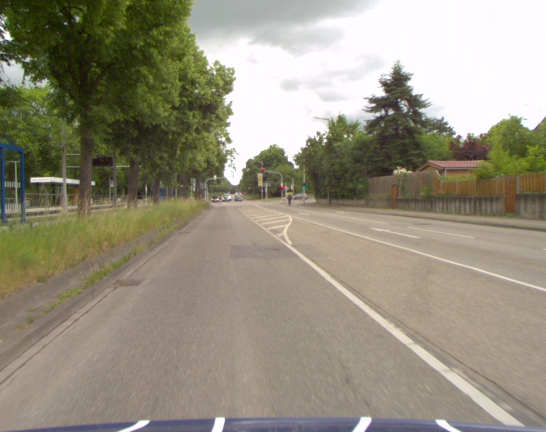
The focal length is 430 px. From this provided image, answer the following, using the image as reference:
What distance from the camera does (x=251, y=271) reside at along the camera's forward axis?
9.29 meters

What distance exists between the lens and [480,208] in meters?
24.9

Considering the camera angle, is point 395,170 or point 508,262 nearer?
point 508,262

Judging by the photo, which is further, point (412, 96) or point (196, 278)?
point (412, 96)

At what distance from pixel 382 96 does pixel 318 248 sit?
1279 inches

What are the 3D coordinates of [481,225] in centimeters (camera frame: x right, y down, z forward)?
(859, 39, 1949)

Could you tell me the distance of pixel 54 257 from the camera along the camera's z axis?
7.43m

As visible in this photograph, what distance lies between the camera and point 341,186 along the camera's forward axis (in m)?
50.1

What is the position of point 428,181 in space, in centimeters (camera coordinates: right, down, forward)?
(1038, -243, 3115)

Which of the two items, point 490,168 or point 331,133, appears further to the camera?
point 331,133

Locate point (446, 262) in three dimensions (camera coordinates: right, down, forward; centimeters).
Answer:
(380, 103, 1035)

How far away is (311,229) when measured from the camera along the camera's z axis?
19.6 meters

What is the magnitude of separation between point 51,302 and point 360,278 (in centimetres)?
553

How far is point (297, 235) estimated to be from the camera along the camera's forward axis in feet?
55.2

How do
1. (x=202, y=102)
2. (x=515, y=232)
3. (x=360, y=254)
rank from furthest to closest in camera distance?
(x=202, y=102) > (x=515, y=232) > (x=360, y=254)

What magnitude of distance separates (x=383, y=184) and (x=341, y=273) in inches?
1245

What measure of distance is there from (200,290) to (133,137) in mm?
11498

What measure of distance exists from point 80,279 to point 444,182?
2607 centimetres

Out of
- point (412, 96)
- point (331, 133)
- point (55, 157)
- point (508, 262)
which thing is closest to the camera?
point (508, 262)

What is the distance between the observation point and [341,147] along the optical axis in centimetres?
4726

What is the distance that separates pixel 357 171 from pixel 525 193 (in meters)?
23.3

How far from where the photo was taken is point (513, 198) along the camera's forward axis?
73.8 ft

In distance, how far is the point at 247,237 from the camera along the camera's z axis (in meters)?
16.8
